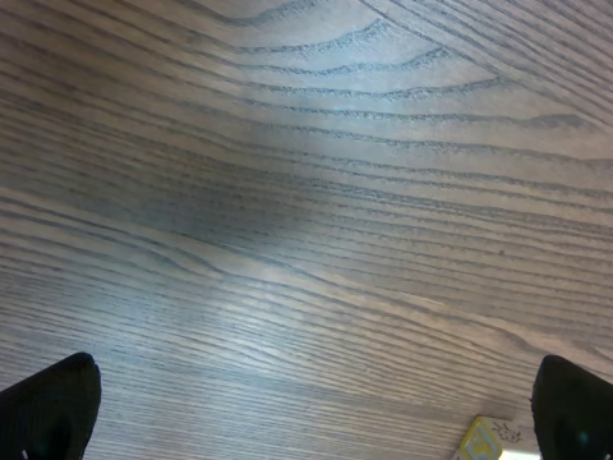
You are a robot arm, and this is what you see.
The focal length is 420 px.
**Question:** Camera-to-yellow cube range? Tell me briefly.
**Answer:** It's 27.4 cm away.

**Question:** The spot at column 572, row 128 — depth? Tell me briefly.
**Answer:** The depth is 21.0 cm.

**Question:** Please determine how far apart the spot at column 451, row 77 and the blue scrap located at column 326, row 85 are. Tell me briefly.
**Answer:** I don't see any blue scrap in this image.

